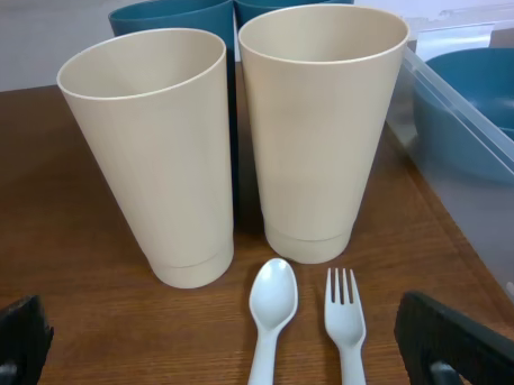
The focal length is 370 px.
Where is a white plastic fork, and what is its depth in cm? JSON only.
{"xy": [343, 312], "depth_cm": 24.4}
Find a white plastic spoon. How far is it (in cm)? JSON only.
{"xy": [273, 294], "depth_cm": 25.7}
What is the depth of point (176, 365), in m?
0.234
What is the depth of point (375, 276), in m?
0.269
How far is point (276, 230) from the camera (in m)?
0.274
